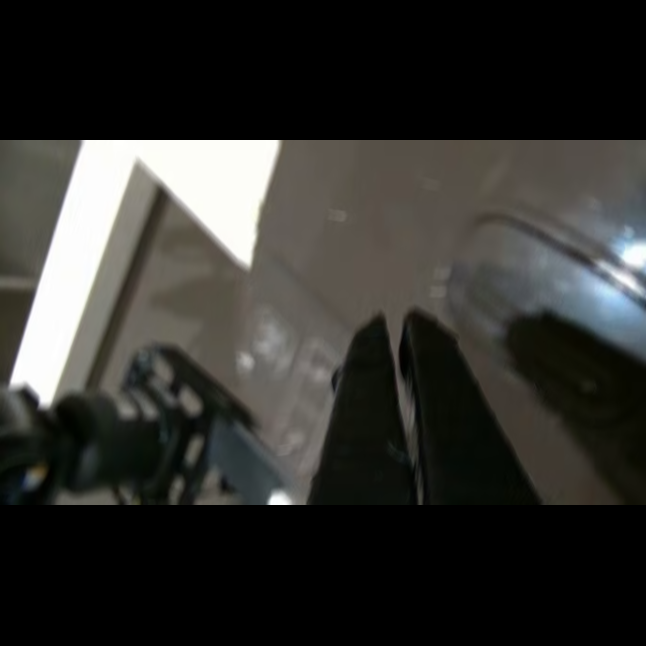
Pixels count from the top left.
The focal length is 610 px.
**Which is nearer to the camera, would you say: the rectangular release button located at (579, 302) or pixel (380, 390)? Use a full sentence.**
Between the rectangular release button located at (579, 302) and pixel (380, 390), the one closer to the camera is pixel (380, 390).

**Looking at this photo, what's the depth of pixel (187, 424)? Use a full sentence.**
The distance from the camera to pixel (187, 424) is 53.5 centimeters.

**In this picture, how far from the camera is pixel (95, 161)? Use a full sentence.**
The camera is separated from pixel (95, 161) by 68.8 centimeters.

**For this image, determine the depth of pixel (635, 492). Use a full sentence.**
From the lens, pixel (635, 492) is about 12.8 centimeters away.

